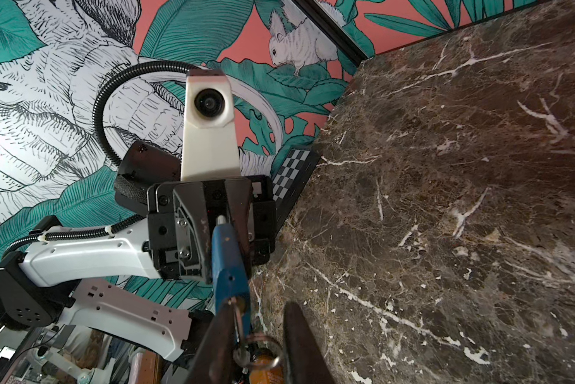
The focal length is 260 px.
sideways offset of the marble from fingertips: right by 24 centimeters
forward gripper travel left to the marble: 17 centimeters
